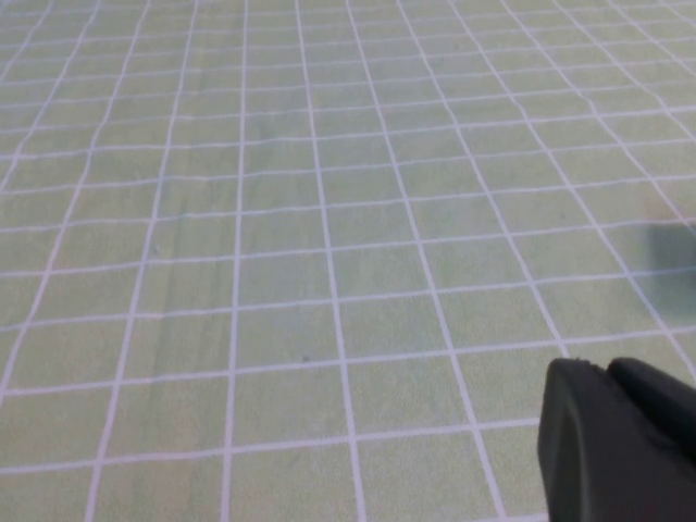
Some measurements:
The spot at (x=367, y=398) and the spot at (x=296, y=19): which of them is farther from the lens? -> the spot at (x=296, y=19)
At what distance from the camera does the spot at (x=414, y=476) appear? A rough figure will do. Write numbers in words. -> two hundred forty-one millimetres
Distance of the spot at (x=420, y=54) from the lens? A rough figure will do. Write numbers in words. -> five hundred forty-one millimetres
Compare the depth of the spot at (x=79, y=193) and the spot at (x=210, y=435). Which is farther? -> the spot at (x=79, y=193)
How distant is the spot at (x=487, y=163) from the spot at (x=367, y=398)? A rough figure will do. Write numbers in words. -> one hundred ninety-seven millimetres
